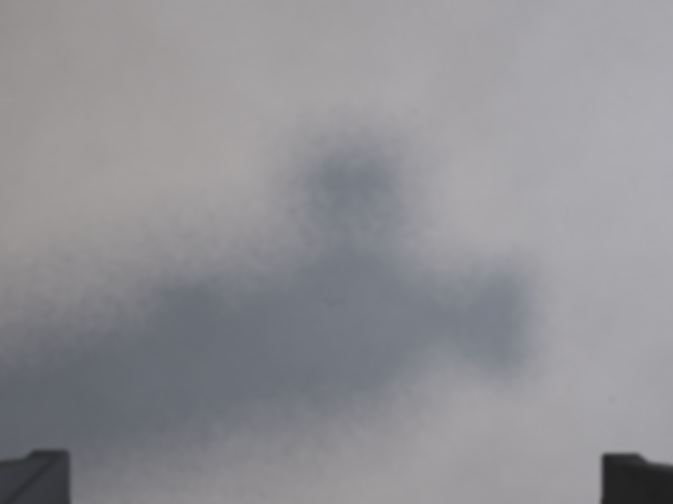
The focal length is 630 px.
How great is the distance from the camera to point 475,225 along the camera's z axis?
0.251 metres

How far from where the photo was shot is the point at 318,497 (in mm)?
255

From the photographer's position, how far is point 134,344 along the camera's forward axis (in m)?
0.246

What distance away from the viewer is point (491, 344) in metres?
0.255

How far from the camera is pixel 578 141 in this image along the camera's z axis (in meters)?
0.251

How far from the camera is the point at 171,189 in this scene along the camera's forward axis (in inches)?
9.56

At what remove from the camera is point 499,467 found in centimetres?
25.9
